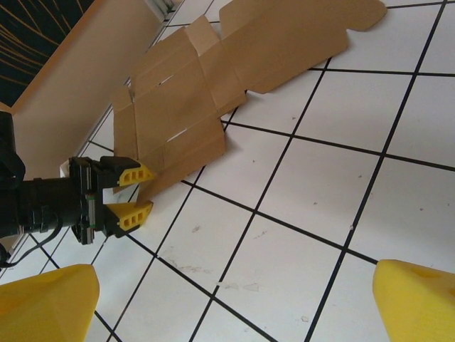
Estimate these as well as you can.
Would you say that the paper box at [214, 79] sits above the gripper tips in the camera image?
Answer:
yes
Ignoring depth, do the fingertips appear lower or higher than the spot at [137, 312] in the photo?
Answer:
higher
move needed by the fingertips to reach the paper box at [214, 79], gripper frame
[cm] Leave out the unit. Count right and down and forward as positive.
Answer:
(-2.4, -0.7, +40.1)
